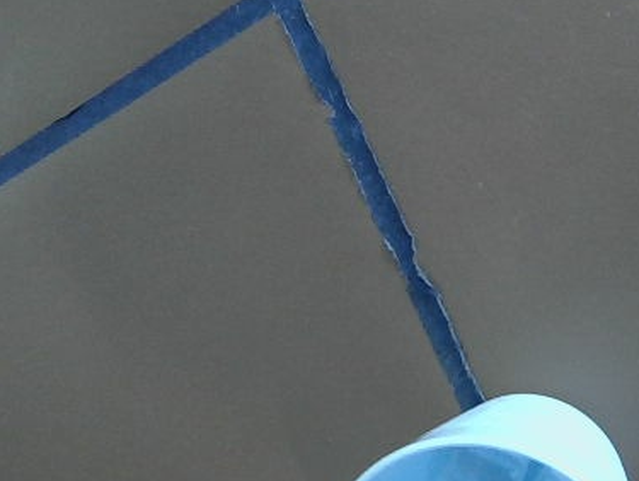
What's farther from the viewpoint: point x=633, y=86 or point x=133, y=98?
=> point x=133, y=98
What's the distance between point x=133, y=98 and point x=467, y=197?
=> 130 mm
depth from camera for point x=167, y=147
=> 291 mm
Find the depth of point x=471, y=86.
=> 245 mm
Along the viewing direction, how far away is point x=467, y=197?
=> 248 mm
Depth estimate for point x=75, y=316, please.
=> 312 mm
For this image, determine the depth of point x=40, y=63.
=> 311 mm
